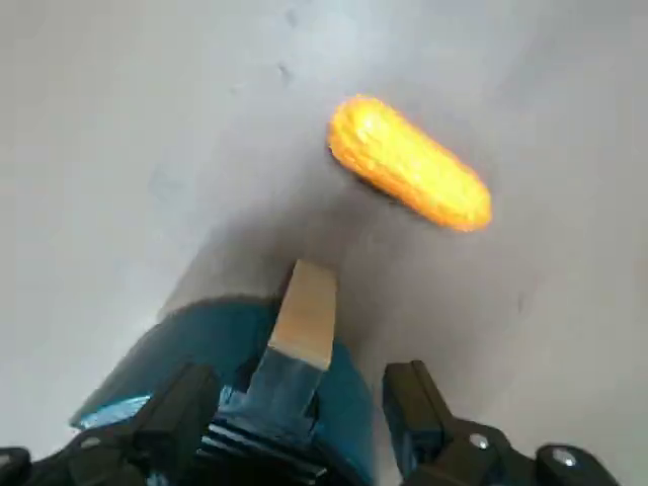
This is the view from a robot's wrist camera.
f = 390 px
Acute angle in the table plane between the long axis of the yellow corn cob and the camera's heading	57 degrees
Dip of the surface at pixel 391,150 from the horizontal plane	12 degrees
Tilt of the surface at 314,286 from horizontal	89 degrees
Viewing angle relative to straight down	19 degrees
